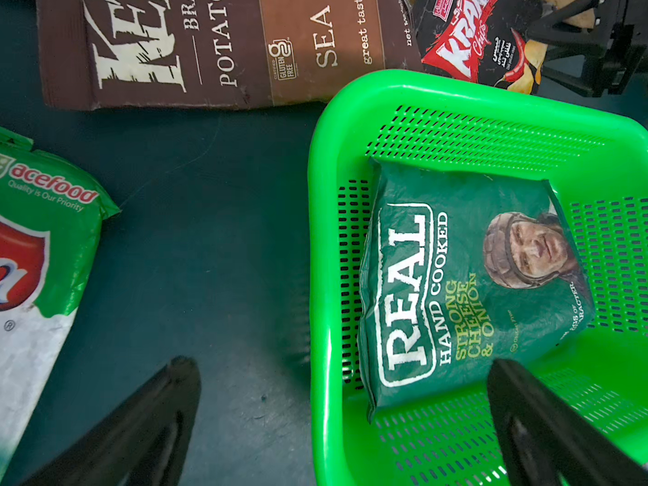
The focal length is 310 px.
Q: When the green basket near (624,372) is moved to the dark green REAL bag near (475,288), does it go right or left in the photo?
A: left
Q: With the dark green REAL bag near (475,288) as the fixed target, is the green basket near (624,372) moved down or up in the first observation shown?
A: up
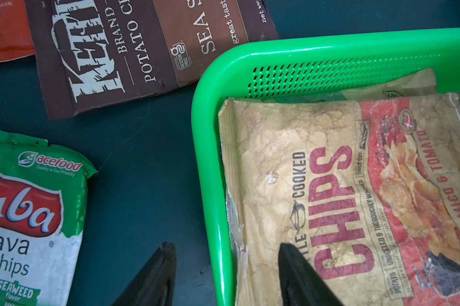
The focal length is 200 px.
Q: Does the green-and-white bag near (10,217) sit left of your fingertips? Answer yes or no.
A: yes
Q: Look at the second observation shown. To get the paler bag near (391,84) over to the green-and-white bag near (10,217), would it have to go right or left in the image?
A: left
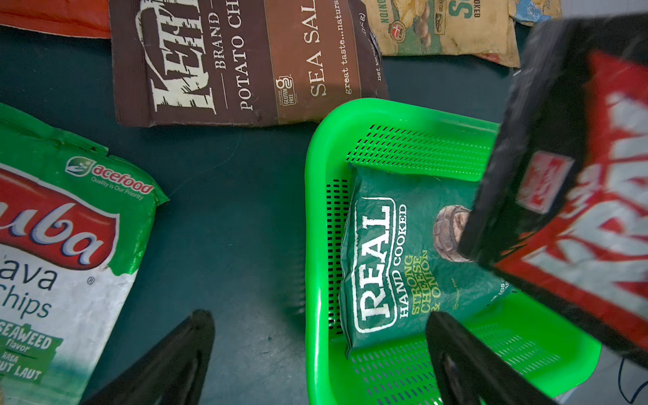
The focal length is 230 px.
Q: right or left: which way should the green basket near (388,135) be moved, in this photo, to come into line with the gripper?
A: left
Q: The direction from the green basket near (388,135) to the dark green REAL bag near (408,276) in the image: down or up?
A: down
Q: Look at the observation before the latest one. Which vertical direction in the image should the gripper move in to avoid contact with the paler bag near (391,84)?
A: down
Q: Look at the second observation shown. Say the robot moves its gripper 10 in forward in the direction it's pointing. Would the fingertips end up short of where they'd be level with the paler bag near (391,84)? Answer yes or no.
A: no
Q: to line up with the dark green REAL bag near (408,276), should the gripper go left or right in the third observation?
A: right
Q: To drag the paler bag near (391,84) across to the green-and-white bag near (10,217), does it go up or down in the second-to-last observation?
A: down
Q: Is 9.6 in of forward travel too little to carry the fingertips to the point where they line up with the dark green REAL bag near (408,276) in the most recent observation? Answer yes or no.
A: no
